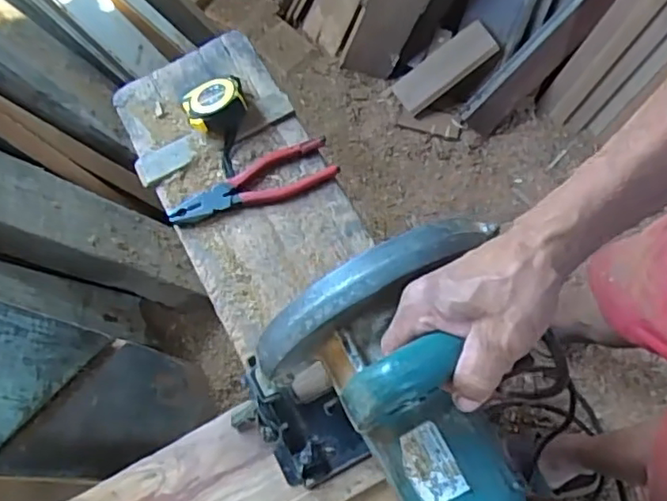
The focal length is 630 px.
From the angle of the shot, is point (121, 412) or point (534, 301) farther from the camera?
point (121, 412)

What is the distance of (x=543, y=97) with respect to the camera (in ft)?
4.436

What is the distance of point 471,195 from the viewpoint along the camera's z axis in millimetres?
1330

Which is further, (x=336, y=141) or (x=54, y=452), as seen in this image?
(x=336, y=141)

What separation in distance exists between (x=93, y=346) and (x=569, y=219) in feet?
2.163

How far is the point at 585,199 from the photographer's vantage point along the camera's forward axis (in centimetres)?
38.7

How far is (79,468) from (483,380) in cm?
60.5

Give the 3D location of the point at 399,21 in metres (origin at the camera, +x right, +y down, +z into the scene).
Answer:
(0.133, -0.466, 1.269)

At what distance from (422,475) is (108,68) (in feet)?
2.870

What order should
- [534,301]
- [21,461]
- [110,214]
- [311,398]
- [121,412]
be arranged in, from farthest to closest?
[110,214], [121,412], [21,461], [311,398], [534,301]

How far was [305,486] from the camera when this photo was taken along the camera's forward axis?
0.563m

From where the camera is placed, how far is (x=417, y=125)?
1.346 meters

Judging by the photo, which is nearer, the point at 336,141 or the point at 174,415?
the point at 174,415

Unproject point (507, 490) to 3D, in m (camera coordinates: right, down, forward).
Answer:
(0.121, 0.168, 0.451)

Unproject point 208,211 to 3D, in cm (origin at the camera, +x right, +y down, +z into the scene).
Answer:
(-13.8, -4.3, 68.2)

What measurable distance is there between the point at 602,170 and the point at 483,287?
0.103m

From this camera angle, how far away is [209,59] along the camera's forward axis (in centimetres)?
75.2

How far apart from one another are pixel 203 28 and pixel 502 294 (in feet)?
3.436

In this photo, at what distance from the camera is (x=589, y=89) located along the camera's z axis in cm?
130.9

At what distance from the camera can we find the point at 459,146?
4.414ft

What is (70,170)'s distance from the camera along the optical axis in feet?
3.093

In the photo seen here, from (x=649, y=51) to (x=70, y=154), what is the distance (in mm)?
1062

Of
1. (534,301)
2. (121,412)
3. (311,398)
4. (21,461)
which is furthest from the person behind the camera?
(121,412)
